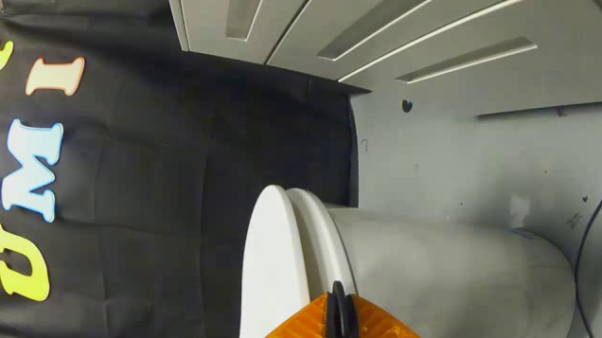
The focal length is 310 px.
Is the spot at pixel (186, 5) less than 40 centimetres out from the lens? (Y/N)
Y

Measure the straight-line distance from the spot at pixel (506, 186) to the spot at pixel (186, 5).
Close to 57.0 centimetres.

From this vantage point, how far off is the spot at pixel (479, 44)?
The spot at pixel (479, 44) sits about 20.3 centimetres away.

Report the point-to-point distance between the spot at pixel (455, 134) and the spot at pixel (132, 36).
Around 116.8 centimetres, point to point.

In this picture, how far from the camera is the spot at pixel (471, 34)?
Its depth is about 19.2 centimetres.

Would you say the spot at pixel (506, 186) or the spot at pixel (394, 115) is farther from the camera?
The spot at pixel (394, 115), by depth.

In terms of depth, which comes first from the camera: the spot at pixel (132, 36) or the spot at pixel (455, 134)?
The spot at pixel (455, 134) is nearer.

